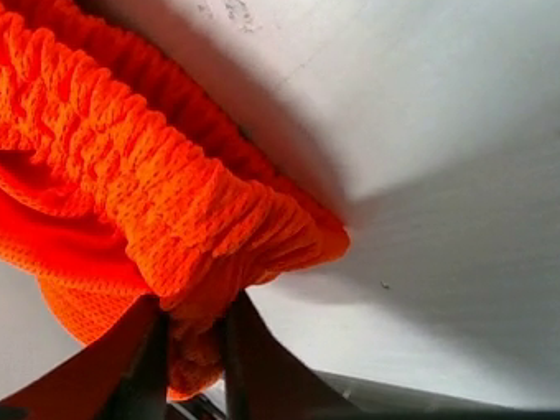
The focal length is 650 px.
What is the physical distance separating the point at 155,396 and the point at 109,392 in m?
0.026

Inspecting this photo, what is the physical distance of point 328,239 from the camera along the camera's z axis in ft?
0.403

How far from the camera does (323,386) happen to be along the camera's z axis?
0.285 feet

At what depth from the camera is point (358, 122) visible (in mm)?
96

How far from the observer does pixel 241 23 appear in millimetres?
94

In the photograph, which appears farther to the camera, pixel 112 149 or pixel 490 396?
pixel 490 396

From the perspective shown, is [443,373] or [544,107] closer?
[544,107]

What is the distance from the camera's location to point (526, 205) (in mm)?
87

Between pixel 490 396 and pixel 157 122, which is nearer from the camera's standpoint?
pixel 157 122

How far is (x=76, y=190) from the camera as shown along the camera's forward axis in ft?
0.411

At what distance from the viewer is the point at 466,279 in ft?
0.367

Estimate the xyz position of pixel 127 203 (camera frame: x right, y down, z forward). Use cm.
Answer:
(-2.8, -0.1, 11.7)

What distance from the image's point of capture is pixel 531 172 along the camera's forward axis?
8.1 cm

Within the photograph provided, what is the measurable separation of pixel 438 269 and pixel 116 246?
0.064 m

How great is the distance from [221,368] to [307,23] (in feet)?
0.282

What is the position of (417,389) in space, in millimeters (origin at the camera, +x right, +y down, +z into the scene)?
(37, 48, 176)

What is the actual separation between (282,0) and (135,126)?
3.8cm
